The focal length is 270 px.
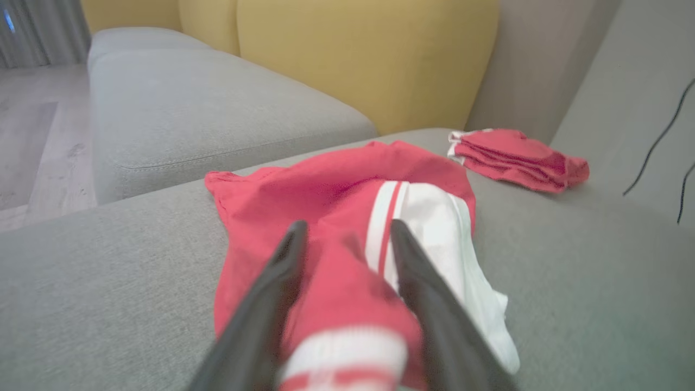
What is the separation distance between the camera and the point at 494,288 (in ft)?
0.64

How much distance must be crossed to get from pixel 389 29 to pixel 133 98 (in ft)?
1.91

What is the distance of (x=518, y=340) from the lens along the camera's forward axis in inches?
6.54

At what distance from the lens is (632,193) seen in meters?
0.75

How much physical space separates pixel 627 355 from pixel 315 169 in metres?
0.25

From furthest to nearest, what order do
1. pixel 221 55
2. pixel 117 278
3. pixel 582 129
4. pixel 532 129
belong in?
1. pixel 221 55
2. pixel 582 129
3. pixel 532 129
4. pixel 117 278

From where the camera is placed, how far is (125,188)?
1.247 ft

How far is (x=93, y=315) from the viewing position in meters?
0.15

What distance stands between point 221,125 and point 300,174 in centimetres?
38.9

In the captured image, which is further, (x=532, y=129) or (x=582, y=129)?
(x=582, y=129)

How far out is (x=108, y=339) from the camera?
13.8cm

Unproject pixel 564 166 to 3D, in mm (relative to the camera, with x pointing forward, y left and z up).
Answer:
(314, -262, 49)

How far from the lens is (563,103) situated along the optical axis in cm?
76.9

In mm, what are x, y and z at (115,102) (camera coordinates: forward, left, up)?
(537, 487, 221)

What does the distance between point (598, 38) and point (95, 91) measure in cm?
134.4

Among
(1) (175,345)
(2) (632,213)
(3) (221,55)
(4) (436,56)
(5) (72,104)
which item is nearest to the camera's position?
(1) (175,345)

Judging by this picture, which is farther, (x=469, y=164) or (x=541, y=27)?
(x=541, y=27)

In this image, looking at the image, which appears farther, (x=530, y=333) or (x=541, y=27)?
(x=541, y=27)

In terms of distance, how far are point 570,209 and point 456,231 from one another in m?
0.24

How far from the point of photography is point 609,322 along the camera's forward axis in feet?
0.63

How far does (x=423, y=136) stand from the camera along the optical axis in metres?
0.49

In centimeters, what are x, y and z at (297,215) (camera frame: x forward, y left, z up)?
(15.9, 3.0, -0.5)

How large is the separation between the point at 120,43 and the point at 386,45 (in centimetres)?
129.2
